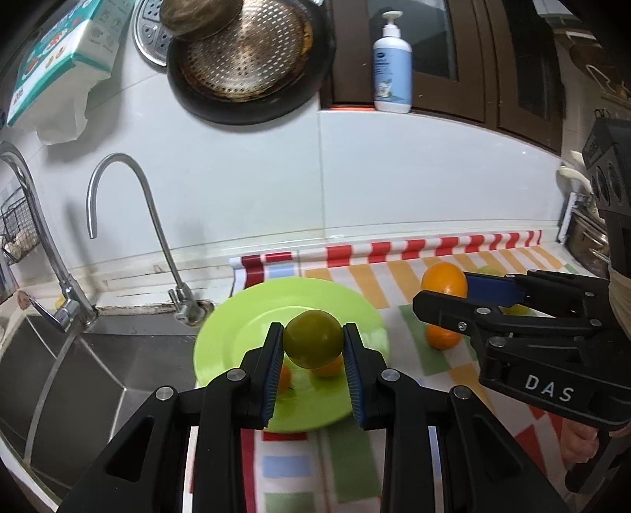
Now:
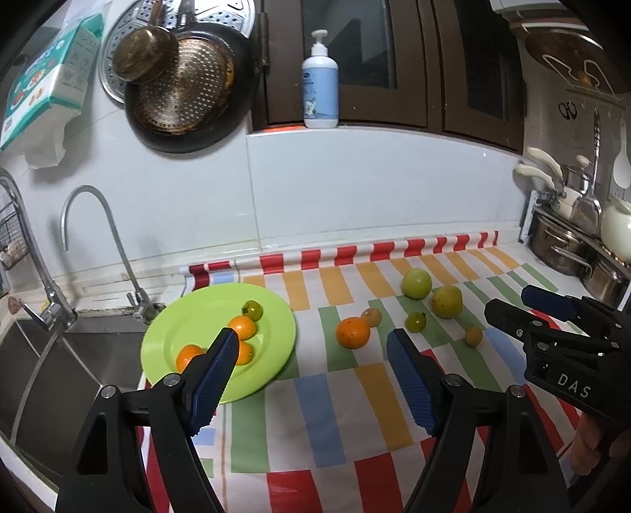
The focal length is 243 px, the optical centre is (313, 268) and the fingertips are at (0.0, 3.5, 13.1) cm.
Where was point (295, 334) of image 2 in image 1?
[386, 335]
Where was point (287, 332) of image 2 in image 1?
[379, 334]
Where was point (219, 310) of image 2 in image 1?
[293, 308]
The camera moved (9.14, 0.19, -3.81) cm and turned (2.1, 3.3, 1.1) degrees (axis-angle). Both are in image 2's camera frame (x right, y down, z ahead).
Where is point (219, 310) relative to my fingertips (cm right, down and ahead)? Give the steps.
Same point in image 1: (293, 308)
Lens distortion: too large to triangulate
Depth: about 35.0 cm
Right of the camera: about -14.3 cm
Down from the camera: about 6.4 cm
From the fingertips = (right, down, depth) - fingertips = (-14.3, 6.4, 35.0) - (0.0, 3.5, 13.1) = (-14.3, 2.9, 21.9) cm
Between the fingers? no
